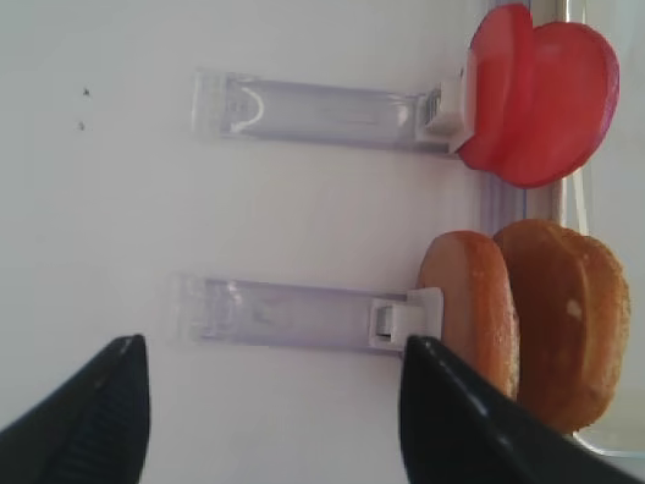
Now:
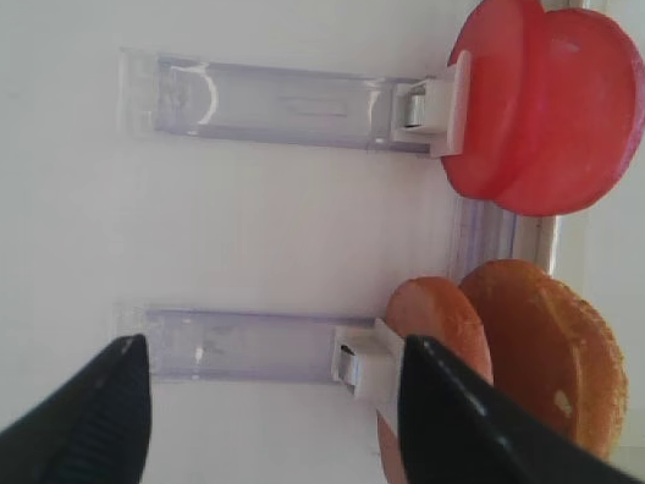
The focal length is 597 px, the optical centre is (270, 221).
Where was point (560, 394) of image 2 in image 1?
[571, 303]
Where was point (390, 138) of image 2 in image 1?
[414, 140]
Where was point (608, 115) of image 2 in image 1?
[589, 87]
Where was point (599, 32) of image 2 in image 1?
[575, 31]
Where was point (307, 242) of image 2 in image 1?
[345, 227]
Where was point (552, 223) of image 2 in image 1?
[561, 212]
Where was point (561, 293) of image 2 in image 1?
[565, 229]
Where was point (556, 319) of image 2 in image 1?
[562, 244]
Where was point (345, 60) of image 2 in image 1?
[374, 80]
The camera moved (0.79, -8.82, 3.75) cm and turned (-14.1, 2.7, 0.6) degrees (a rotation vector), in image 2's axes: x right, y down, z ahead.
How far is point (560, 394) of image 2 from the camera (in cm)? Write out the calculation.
In image 1: (571, 303)
Lens distortion: small
Without the rotation = (571, 303) rotated by (14.1, -2.7, -0.6) degrees = (536, 152)
Disparity in y = 152 - 394 = -242 px
Pixels from centre = 152 - 221 = -69 px
Depth = (focal length * move down - pixels from centre * move ahead) / disparity = (597 * (-8.82) - (-69) * 3.75) / (-242) = (-5265.54 - (-258.75)) / (-242) = -5006.79 / (-242) = 20.7 cm
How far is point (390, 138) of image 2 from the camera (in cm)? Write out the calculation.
In image 1: (414, 140)
Lens distortion: small
Without the rotation = (414, 140) rotated by (14.1, -2.7, -0.6) degrees = (391, -18)
Disparity in y = -18 - 138 = -156 px
Pixels from centre = -18 - 221 = -239 px
Depth = (focal length * move down - pixels from centre * move ahead) / disparity = (597 * (-8.82) - (-239) * 3.75) / (-156) = (-5265.54 - (-896.25)) / (-156) = -4369.29 / (-156) = 28.0 cm
